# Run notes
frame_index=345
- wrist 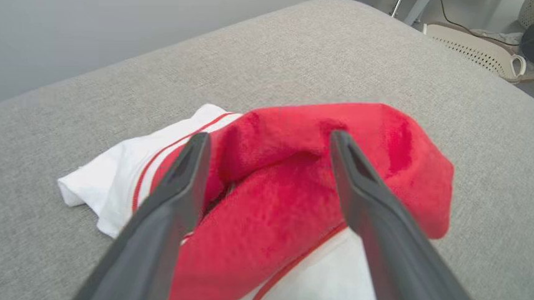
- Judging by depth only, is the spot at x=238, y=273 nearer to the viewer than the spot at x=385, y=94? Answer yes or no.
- yes
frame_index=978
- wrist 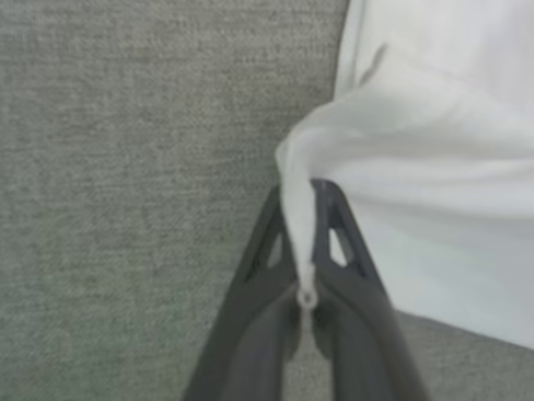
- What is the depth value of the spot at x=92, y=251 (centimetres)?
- 11.0 centimetres
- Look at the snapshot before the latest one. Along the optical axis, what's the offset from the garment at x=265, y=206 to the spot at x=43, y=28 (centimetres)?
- 26.5 centimetres
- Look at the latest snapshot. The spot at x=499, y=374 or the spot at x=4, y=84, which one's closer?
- the spot at x=4, y=84
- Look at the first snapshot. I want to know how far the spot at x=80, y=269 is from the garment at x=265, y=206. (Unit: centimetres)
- 12.4 centimetres
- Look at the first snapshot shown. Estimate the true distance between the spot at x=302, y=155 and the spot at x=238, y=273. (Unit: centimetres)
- 6.1 centimetres
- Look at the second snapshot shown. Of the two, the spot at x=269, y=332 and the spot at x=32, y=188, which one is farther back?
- the spot at x=32, y=188
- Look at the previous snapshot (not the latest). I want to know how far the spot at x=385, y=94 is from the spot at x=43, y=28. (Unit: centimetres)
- 47.9 centimetres
